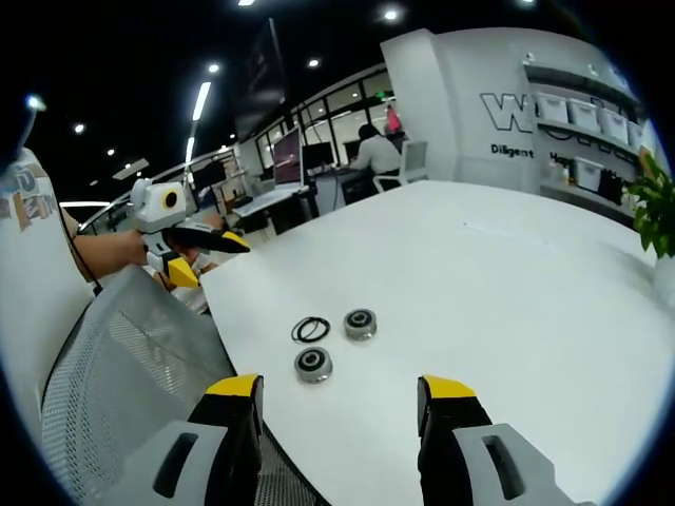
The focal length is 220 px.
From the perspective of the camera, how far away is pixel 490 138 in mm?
1644

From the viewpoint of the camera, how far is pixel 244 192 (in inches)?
152.41

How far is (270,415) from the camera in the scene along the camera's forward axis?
0.630 feet

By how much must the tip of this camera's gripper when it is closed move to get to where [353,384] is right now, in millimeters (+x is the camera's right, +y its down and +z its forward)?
(10, 63, 91)

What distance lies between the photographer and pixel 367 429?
0.549ft

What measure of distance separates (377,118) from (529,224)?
334.2cm

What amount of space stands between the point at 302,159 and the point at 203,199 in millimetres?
3143

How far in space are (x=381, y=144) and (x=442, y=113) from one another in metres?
0.81

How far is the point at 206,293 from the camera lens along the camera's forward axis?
46.2 centimetres

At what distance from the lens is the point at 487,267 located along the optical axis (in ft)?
1.12

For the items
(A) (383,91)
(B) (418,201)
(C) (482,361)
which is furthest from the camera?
(A) (383,91)

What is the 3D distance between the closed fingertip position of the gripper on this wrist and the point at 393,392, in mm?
109

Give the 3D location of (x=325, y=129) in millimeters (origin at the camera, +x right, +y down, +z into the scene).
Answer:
(-282, -2624, 3644)

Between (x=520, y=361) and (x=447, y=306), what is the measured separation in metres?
0.13

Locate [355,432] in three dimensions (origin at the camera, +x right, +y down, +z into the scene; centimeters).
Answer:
(1.5, 15.4, 16.7)

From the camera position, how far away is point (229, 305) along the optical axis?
39.9cm

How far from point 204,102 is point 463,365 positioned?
3.47 metres

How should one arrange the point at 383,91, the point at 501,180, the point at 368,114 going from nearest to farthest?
the point at 501,180 < the point at 383,91 < the point at 368,114

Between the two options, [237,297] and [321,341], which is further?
[237,297]

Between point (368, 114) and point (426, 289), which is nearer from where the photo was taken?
point (426, 289)

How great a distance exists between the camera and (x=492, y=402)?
15.2 cm

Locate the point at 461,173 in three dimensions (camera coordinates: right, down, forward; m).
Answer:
(0.697, -0.543, 1.070)

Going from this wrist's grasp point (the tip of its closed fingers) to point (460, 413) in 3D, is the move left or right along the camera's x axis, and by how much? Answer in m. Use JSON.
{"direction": "right", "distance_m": 0.039}

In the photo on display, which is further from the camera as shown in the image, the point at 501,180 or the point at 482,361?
the point at 501,180

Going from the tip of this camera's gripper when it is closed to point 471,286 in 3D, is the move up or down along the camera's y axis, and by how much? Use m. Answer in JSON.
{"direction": "up", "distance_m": 0.032}

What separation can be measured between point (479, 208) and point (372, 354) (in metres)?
0.63

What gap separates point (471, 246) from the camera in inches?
16.36
